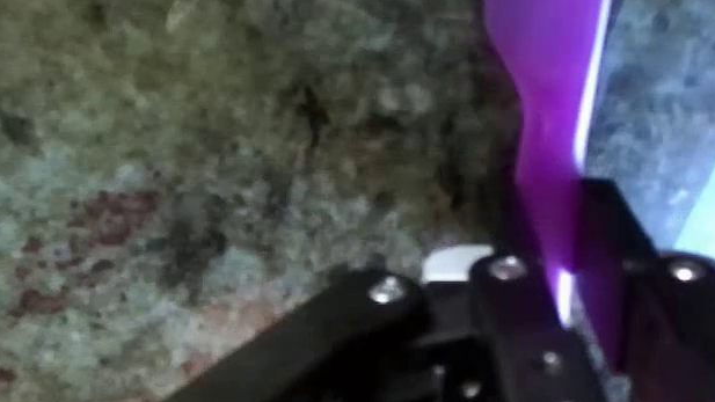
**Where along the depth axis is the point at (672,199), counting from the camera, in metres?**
The camera is 0.181 m from the point at (672,199).

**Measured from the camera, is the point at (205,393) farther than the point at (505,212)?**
No

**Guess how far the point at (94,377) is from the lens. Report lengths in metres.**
The depth is 0.190 m.

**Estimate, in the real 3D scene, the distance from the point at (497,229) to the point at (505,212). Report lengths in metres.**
They're about 0.006 m apart.

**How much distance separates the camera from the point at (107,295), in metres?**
0.180 m.

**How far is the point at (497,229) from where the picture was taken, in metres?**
That's 0.145 m.

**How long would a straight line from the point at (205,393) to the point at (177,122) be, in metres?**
Best guess: 0.073 m.

